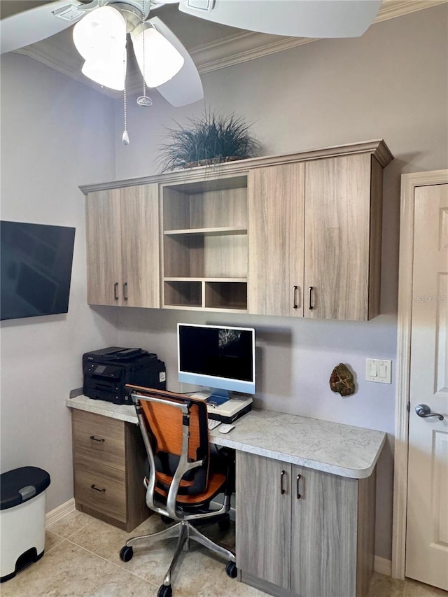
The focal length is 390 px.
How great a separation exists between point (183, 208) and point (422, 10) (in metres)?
1.70

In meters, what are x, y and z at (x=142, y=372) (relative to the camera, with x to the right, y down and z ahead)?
(-0.57, 0.52, 2.72)

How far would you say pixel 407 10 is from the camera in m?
2.02

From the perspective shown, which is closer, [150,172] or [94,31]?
[94,31]

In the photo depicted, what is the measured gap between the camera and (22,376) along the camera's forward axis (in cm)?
246

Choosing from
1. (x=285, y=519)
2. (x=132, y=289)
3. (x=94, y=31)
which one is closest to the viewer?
(x=94, y=31)

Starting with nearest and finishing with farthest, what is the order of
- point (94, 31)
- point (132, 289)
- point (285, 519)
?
point (94, 31) < point (285, 519) < point (132, 289)

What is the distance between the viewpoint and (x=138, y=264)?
2631 mm

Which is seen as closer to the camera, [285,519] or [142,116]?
[285,519]

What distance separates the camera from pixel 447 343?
204 cm

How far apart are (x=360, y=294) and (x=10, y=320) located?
6.66 ft

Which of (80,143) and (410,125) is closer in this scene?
(410,125)

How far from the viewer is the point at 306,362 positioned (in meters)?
2.39

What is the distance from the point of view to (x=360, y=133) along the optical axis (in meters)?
2.18

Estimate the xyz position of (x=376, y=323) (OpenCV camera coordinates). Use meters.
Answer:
(0.85, 0.14, 2.19)

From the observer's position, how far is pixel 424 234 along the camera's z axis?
2049 mm

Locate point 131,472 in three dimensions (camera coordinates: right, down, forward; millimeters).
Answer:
(-601, 1130, 2541)

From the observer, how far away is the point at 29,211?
248 cm

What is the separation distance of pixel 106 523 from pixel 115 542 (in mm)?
215

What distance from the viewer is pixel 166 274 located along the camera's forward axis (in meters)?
2.58

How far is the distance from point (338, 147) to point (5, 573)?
9.32ft

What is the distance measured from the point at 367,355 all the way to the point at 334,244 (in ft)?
2.28

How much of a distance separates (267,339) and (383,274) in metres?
0.80
